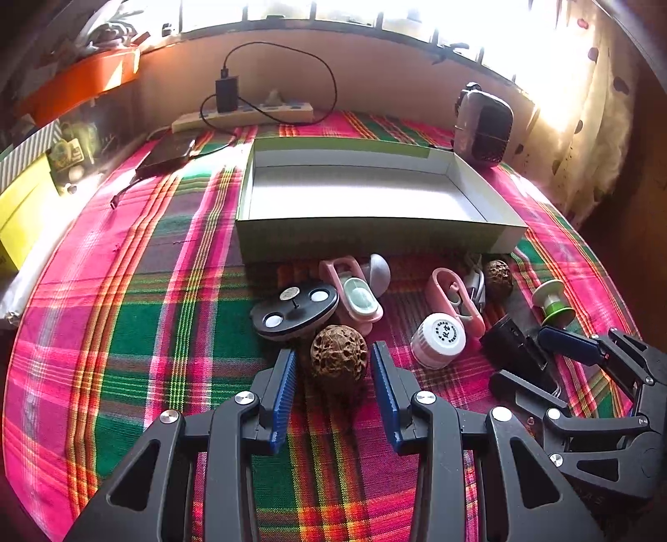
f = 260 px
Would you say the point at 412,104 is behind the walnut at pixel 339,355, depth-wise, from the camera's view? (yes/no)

Yes

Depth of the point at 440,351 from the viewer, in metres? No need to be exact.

0.12

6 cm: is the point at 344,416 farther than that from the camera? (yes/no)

Yes

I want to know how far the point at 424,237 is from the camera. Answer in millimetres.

170

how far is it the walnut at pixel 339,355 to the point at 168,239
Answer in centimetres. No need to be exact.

16

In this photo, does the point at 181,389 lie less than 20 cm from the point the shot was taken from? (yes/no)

Yes

